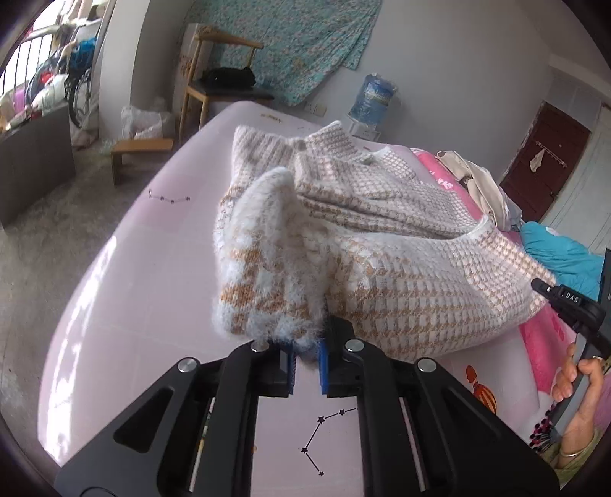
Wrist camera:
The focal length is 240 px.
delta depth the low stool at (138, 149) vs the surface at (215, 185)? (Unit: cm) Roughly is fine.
47 cm
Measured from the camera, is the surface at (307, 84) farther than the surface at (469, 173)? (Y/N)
Y
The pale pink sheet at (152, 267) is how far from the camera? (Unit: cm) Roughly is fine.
16 cm
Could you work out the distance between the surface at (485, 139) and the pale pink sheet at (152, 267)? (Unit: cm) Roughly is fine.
277 cm
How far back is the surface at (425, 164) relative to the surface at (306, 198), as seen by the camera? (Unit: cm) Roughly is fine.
39 cm
